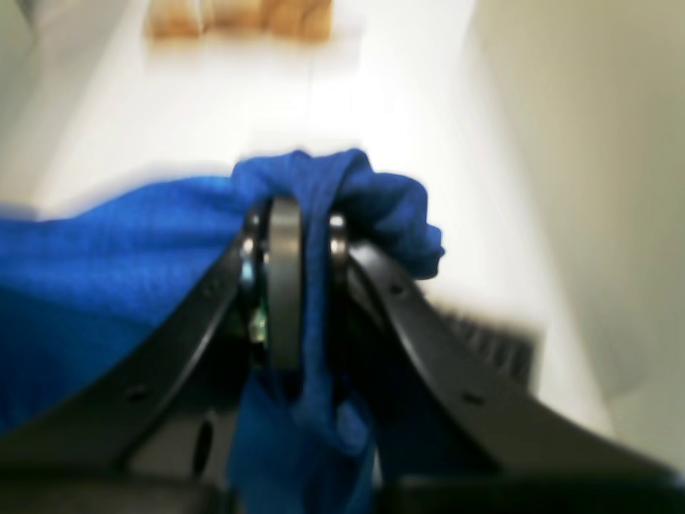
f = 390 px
What's the camera depth reading for point 559,93?
a: 1094 mm
b: 532 mm
c: 2247 mm
d: 259 mm
b
From this vantage point, how far off is point 501,188?
a: 318 mm
b: 83 mm
c: 623 mm
d: 163 mm
c
Which is farther out, point 474,37 or point 522,124?
a: point 474,37
b: point 522,124
a
From the camera's point of view, is point 599,205 more than 200 mm away?
a: Yes
b: No
a
Let me check the distance from point 599,205 to point 501,188.
a: 165 mm
b: 27 mm
c: 50 mm
d: 90 mm
a
